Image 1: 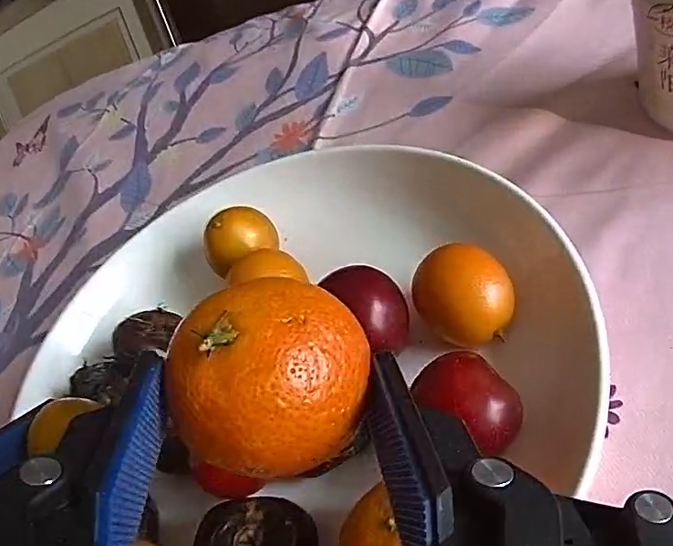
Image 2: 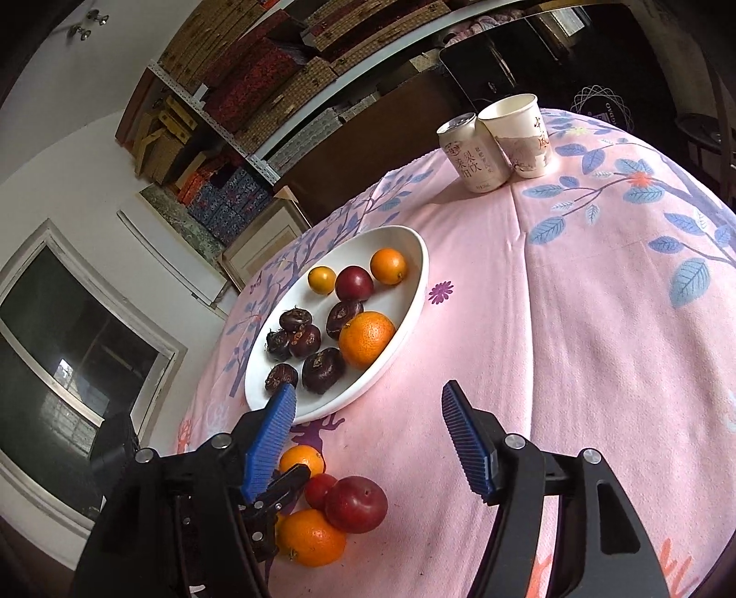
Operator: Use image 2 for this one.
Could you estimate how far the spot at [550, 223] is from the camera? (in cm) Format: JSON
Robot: {"answer_cm": 20.0}
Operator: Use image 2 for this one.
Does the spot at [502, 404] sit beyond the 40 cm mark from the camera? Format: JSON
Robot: {"answer": false}
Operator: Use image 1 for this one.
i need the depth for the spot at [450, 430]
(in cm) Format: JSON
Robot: {"answer_cm": 9.2}
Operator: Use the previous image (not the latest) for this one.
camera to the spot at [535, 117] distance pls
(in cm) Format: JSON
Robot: {"answer_cm": 28.9}
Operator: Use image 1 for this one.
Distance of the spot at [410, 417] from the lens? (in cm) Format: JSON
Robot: {"answer_cm": 9.6}
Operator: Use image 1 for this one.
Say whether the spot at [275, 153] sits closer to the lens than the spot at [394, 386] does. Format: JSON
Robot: {"answer": false}
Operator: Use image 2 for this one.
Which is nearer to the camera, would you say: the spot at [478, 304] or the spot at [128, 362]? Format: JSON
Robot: {"answer": "spot at [478, 304]"}
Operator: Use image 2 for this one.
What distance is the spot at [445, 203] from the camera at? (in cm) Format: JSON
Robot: {"answer_cm": 34.0}
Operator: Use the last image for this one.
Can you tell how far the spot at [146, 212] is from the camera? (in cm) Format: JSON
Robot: {"answer_cm": 114.5}
